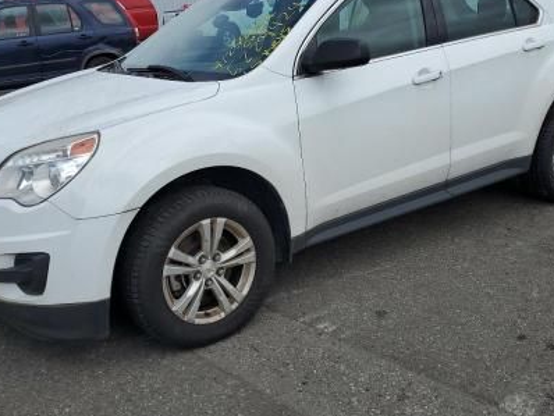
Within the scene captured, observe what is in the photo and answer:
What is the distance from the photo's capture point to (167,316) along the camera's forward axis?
3.38 m

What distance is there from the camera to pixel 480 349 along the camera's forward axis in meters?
3.42

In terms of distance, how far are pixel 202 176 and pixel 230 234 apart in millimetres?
311

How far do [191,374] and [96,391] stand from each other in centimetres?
41

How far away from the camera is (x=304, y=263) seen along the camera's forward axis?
4.58m

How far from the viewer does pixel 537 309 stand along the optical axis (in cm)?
379

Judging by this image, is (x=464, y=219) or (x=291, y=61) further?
(x=464, y=219)

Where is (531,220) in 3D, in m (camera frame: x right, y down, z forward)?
(1.74, 0.09, 5.09)

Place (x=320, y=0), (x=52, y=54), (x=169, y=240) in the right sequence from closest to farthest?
(x=169, y=240), (x=320, y=0), (x=52, y=54)

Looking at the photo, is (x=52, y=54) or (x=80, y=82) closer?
(x=80, y=82)

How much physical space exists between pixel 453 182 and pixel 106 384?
235 centimetres

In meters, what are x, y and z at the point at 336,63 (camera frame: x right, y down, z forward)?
(0.29, -0.71, 3.63)

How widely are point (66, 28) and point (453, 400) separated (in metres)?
9.86

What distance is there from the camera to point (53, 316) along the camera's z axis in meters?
3.18

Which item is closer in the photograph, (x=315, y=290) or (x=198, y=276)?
(x=198, y=276)

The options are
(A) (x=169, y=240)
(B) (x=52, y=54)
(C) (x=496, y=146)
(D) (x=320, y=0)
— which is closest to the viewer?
(A) (x=169, y=240)

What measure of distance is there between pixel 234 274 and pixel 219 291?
0.47ft

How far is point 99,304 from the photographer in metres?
3.21

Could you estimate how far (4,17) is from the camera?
10979 mm

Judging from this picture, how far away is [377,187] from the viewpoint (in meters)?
4.09

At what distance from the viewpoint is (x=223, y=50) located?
13.1 feet

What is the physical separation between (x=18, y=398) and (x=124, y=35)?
9.30m

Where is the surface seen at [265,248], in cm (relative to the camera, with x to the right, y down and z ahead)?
(-6, 19, 363)
